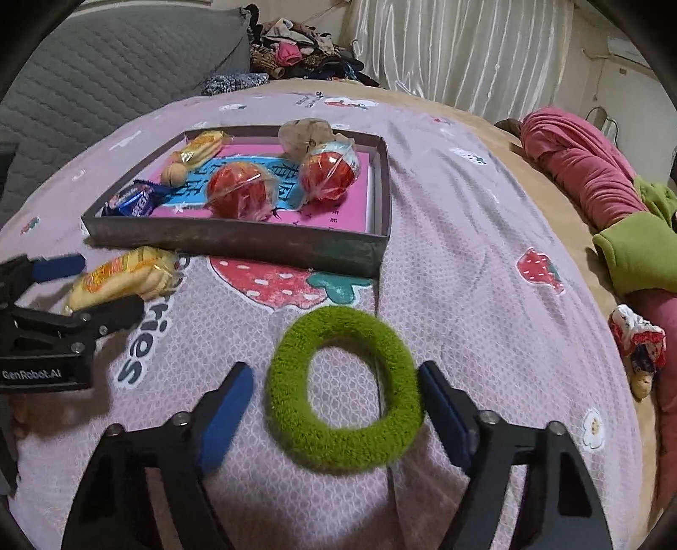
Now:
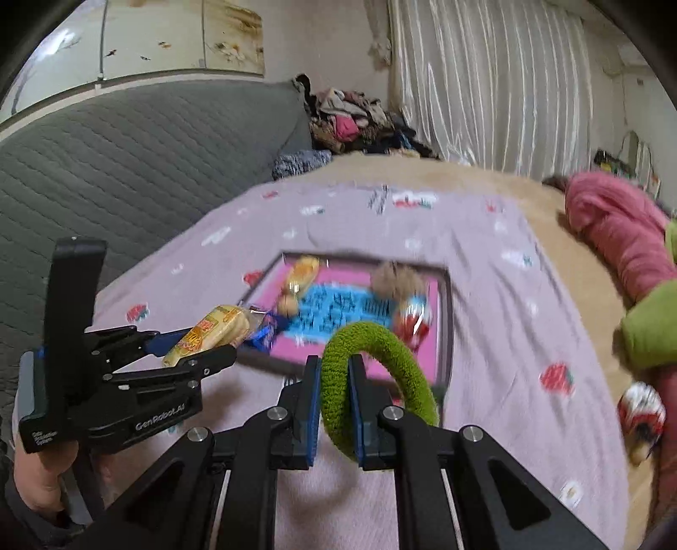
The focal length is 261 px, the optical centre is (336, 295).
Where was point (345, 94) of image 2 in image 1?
[294, 24]
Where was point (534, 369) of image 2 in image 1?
[507, 252]
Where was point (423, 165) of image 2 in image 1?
[366, 88]
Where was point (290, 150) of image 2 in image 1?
[225, 72]
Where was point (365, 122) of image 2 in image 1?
[310, 49]
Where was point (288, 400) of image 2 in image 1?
on the gripper
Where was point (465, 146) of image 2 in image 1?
[415, 84]
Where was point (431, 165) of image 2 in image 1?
[374, 89]
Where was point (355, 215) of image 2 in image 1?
[278, 108]
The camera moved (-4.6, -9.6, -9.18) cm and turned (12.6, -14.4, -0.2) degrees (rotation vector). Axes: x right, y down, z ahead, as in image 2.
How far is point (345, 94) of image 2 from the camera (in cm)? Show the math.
Same point in image 1: (294, 24)
Lens distortion: too large to triangulate
Depth by eye ≈ 161.2 cm
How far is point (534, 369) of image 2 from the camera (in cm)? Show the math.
Same point in image 1: (507, 252)
Lens distortion: too large to triangulate
Depth by eye ≈ 25.7 cm
